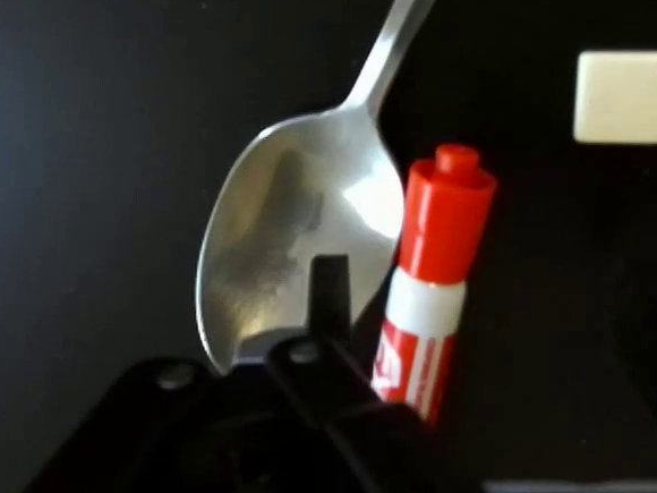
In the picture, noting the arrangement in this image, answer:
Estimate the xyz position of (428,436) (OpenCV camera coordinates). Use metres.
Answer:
(0.012, 0.022, 0.098)

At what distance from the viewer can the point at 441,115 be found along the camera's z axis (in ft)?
0.59

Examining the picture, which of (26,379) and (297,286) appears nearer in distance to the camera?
(297,286)

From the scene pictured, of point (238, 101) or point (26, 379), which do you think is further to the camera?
point (26, 379)

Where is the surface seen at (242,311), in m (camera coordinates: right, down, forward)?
(-0.019, 0.015, 0.190)

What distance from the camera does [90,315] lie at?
21.6cm

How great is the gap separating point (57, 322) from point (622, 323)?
14.0 centimetres

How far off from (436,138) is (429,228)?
2.1 centimetres

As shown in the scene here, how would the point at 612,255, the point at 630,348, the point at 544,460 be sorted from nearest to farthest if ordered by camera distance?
the point at 630,348
the point at 612,255
the point at 544,460

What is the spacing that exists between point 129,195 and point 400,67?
7.3 cm

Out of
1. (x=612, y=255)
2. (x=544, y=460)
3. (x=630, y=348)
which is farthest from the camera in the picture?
(x=544, y=460)

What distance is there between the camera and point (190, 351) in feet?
0.71

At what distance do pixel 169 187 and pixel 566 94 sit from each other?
9.3 centimetres

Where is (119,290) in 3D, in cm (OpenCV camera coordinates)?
(-5.3, 1.1, 21.2)

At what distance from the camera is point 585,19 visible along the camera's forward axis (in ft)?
0.55

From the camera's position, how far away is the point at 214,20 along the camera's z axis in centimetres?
18.0

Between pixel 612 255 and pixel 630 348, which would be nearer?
pixel 630 348

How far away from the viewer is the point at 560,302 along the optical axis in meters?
0.19

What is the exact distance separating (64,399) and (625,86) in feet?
0.54

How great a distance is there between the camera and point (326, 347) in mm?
127

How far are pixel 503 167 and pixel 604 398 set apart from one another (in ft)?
0.21

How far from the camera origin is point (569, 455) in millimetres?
208

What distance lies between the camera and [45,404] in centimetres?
23.1
